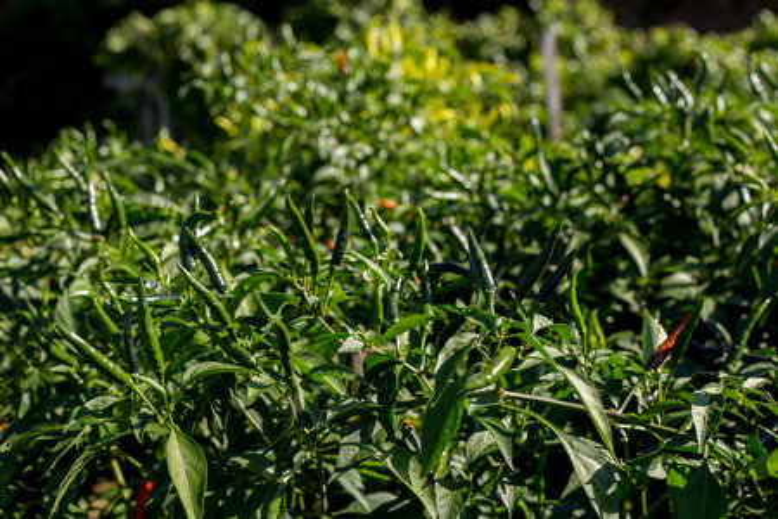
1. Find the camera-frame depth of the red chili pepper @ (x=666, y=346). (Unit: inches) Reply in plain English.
The estimated depth of the red chili pepper @ (x=666, y=346) from the camera is 27.2 inches.
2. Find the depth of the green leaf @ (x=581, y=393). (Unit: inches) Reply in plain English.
The estimated depth of the green leaf @ (x=581, y=393) from the camera is 23.7 inches.
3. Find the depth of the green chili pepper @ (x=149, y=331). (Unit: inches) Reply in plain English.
The estimated depth of the green chili pepper @ (x=149, y=331) from the camera is 24.4 inches.
